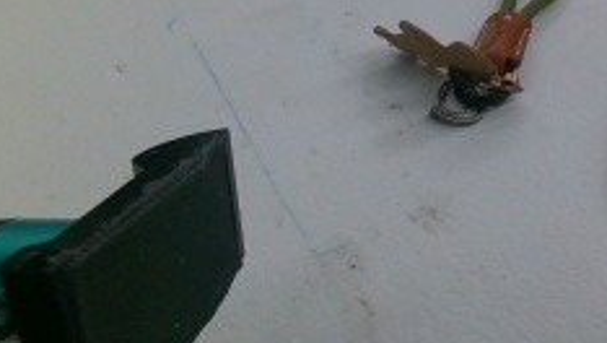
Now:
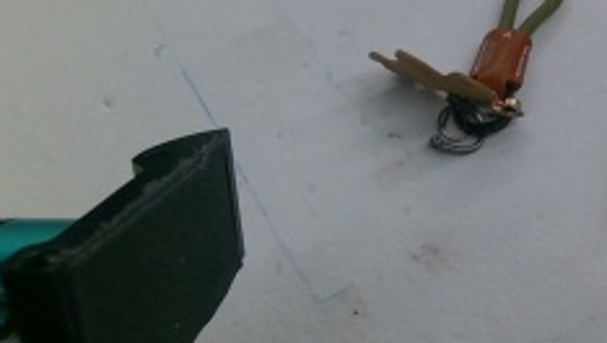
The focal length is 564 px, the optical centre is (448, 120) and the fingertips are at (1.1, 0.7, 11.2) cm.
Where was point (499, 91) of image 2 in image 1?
[499, 66]
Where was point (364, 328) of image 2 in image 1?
[361, 281]
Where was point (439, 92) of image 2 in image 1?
[441, 68]
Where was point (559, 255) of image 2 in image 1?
[554, 221]
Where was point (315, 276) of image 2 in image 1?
[314, 232]
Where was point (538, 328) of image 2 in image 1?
[532, 287]
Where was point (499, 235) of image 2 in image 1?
[496, 200]
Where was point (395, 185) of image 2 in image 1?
[395, 152]
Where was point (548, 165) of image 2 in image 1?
[546, 138]
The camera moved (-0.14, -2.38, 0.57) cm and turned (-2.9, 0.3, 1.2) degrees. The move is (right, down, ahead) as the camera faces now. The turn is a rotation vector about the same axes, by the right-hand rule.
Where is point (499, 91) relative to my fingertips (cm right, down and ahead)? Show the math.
Same point in image 1: (499, 66)
Lens distortion: small
Without the rotation = (499, 66) rotated by (2.9, -0.3, -1.2) degrees = (495, 36)
Shift in y = 36 - 91 = -55 px
Pixels from centre = 36 - 120 = -84 px
Depth = (focal length * move down - pixels from centre * move ahead) / shift = (564 * (-2.38) - (-84) * 0.57) / (-55) = (-1342.32 - (-47.88)) / (-55) = -1294.44 / (-55) = 23.5 cm
Right of the camera = (x - centre x) * depth / focal length = (499 - 448) * 23.5 / 564 = 2.1 cm
Down from the camera = (y - centre y) * depth / focal length = (91 - 120) * 23.5 / 564 = -1.2 cm
Offset = (right, down, depth) - fingertips = (2.1, -1.2, 23.5) - (1.1, 0.7, 11.2) = (1.0, -1.9, 12.3) cm
Is that point where the fingertips would close? no
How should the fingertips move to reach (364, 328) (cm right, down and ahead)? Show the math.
Same point in image 1: (361, 281)
Lens distortion: small
Without the rotation = (361, 281) rotated by (2.9, -0.3, -1.2) degrees = (362, 252)
Shift in y = 252 - 328 = -76 px
Pixels from centre = 252 - 120 = 132 px
Depth = (focal length * move down - pixels from centre * move ahead) / shift = (564 * (-2.38) - 132 * 0.57) / (-76) = (-1342.32 - 75.24) / (-76) = -1417.56 / (-76) = 18.7 cm
Right of the camera = (x - centre x) * depth / focal length = (364 - 448) * 18.7 / 564 = -2.8 cm
Down from the camera = (y - centre y) * depth / focal length = (328 - 120) * 18.7 / 564 = 6.9 cm
Offset = (right, down, depth) - fingertips = (-2.8, 6.9, 18.7) - (1.1, 0.7, 11.2) = (-3.9, 6.2, 7.5) cm
Is that point where the fingertips would close? no
